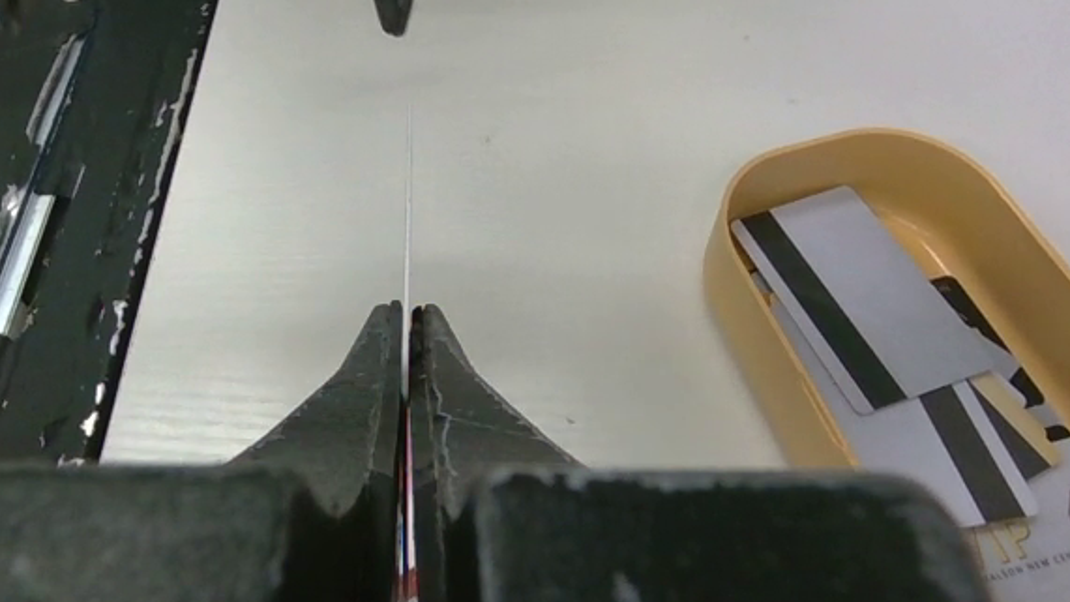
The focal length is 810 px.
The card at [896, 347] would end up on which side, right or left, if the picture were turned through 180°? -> Left
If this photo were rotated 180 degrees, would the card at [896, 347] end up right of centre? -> No
